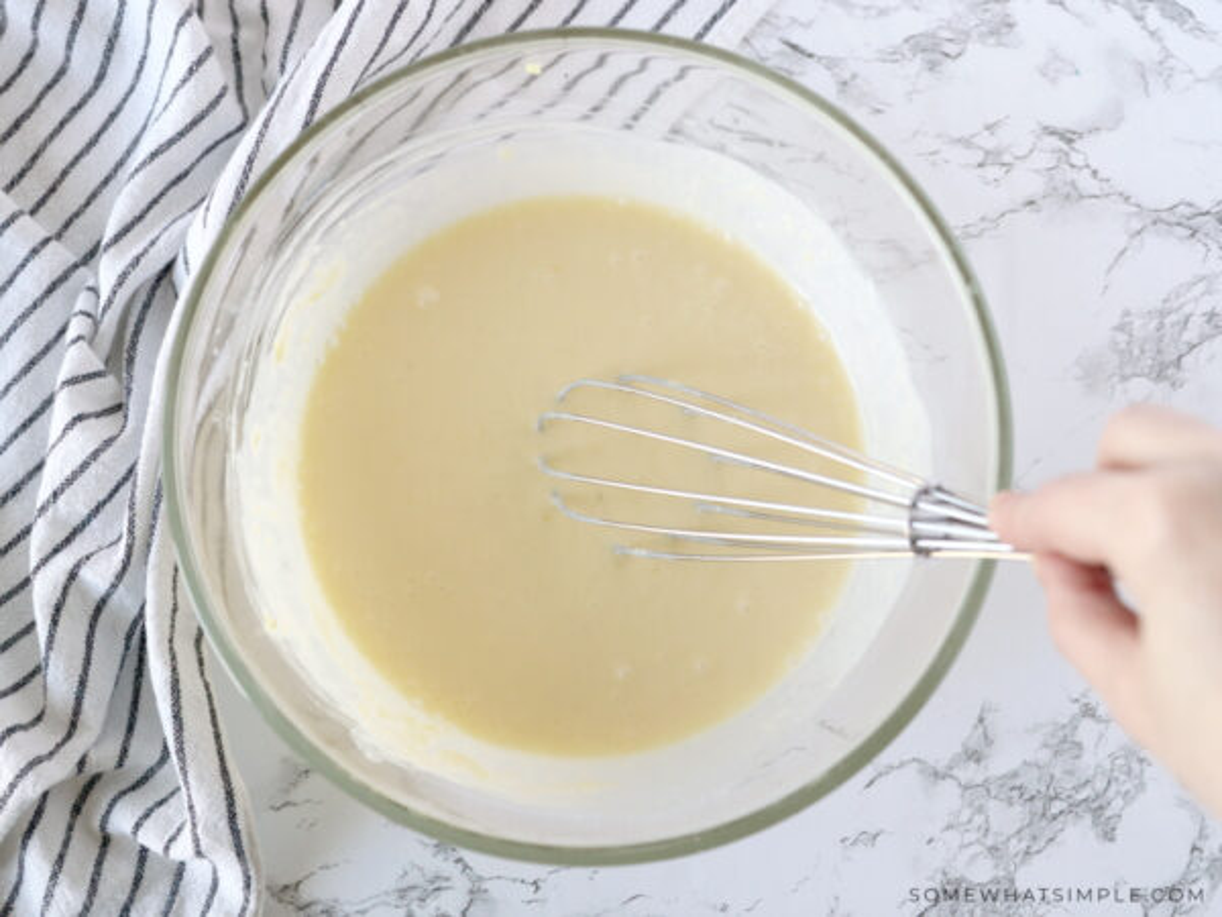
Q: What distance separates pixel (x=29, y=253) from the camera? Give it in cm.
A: From where the picture was taken, pixel (x=29, y=253) is about 66 centimetres away.
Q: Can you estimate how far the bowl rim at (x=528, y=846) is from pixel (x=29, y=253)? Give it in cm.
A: The segment joining pixel (x=29, y=253) and the bowl rim at (x=528, y=846) has a length of 25 centimetres.
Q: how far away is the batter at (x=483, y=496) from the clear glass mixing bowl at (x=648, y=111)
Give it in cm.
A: The real-world distance between the clear glass mixing bowl at (x=648, y=111) and the batter at (x=483, y=496) is approximately 13 centimetres.
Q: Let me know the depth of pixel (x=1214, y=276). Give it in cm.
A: The z-distance from the camera to pixel (x=1214, y=276) is 68 centimetres.
